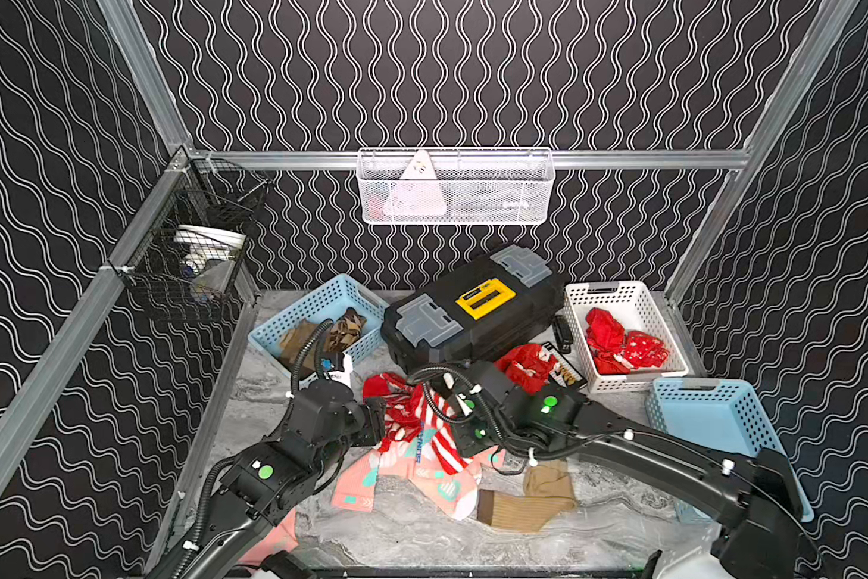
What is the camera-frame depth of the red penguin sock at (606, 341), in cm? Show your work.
Opposite edges: (603, 308), (609, 374)
Actual size ≈ 15.6 cm
Size in the image = √((609 - 603)² + (374 - 308)²) = 66 px
Focal length ≈ 440 px
Distance from the camera = focal length × actual size / size in the image = 440 × 15.6 / 66 = 104.0 cm
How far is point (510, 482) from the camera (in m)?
0.899
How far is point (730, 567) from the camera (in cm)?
46.5
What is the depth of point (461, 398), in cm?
58.2
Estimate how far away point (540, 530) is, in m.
0.840
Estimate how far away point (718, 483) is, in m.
0.445
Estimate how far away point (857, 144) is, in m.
0.711
